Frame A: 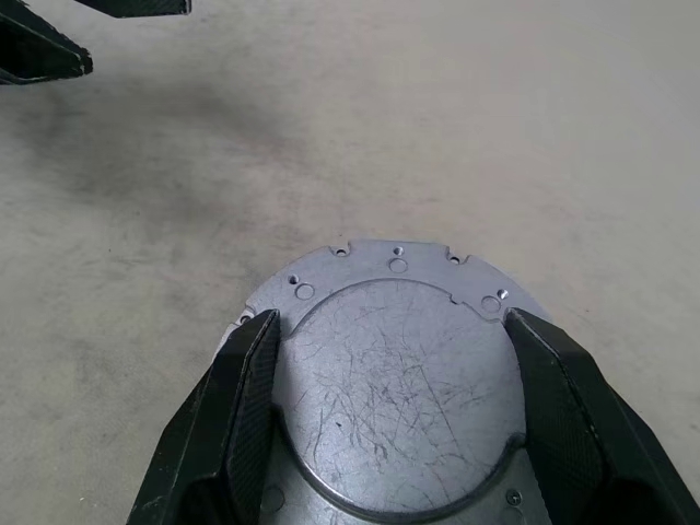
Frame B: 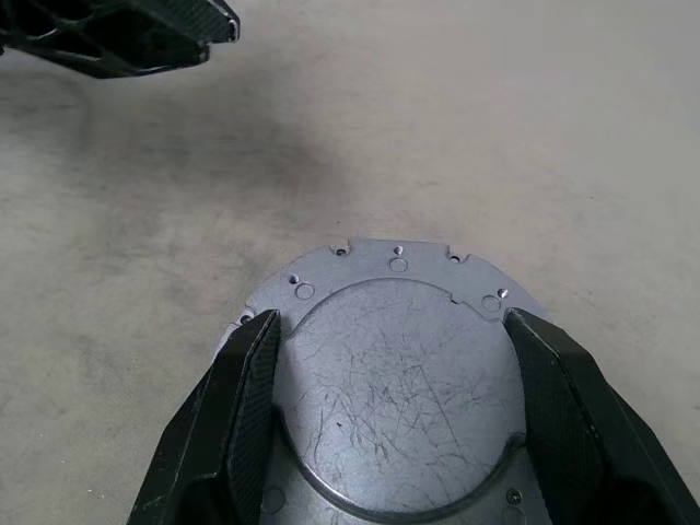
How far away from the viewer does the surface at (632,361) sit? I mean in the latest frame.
138 millimeters.

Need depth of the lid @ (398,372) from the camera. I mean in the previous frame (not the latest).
93 millimeters.

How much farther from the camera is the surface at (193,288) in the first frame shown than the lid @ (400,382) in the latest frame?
57 millimeters.

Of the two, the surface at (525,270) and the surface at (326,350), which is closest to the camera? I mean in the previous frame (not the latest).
The surface at (326,350).

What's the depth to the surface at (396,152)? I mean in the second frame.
194 millimeters.

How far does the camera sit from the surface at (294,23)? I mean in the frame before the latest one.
257 millimeters.

